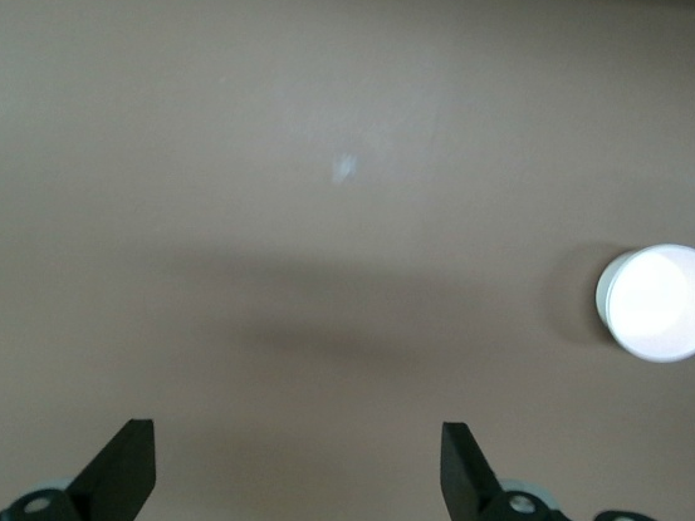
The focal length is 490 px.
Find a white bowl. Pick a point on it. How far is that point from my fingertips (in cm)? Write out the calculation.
Where the fingertips would meet: at (300, 431), depth ≈ 16.4 cm
White bowl: at (660, 298), depth ≈ 53.1 cm
Ahead = object depth - fingertip depth = 53.1 - 16.4 = 36.7 cm
Right of the fingertips ≈ 37.3 cm
Down from the fingertips ≈ -0.7 cm
Straight-line distance = √(ahead² + right² + down²) = √(36.7² + 37.3² + (-0.7)²) = 52.3 cm
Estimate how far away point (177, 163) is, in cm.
53.2
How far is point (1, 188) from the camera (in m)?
0.538
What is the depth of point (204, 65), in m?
0.515
